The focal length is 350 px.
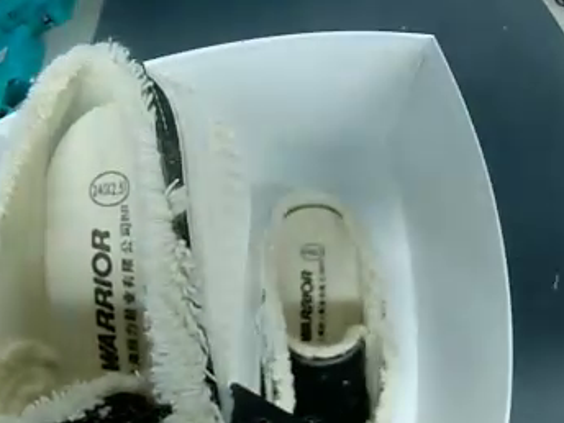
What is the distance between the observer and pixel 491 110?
309mm

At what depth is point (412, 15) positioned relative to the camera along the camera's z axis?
34.6 cm

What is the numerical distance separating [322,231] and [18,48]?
1752 mm

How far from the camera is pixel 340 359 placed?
0.19 m

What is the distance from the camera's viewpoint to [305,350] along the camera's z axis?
193 mm

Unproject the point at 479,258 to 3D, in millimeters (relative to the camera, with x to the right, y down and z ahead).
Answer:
(106, 20, 163)

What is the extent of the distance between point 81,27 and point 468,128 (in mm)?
1847

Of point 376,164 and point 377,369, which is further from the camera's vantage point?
point 376,164

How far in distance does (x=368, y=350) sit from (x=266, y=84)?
171 millimetres

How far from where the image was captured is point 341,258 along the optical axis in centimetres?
24.3

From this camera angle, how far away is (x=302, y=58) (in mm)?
185

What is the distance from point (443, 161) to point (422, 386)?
6.97 inches

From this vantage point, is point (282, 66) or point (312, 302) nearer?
point (282, 66)

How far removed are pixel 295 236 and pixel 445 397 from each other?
0.16 m

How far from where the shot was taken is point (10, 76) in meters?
1.12

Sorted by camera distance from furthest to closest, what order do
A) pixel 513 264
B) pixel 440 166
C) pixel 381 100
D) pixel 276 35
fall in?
pixel 276 35, pixel 513 264, pixel 381 100, pixel 440 166

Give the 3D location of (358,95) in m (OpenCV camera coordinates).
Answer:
(0.053, -0.079, 0.224)

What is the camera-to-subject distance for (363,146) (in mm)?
298

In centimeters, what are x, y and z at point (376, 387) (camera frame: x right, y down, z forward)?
(6.0, 10.0, 18.2)

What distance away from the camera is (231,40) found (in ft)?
1.16

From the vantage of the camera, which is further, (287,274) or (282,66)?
(287,274)

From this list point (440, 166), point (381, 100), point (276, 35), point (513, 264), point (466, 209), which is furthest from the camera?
point (276, 35)

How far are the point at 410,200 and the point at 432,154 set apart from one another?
2.66 inches
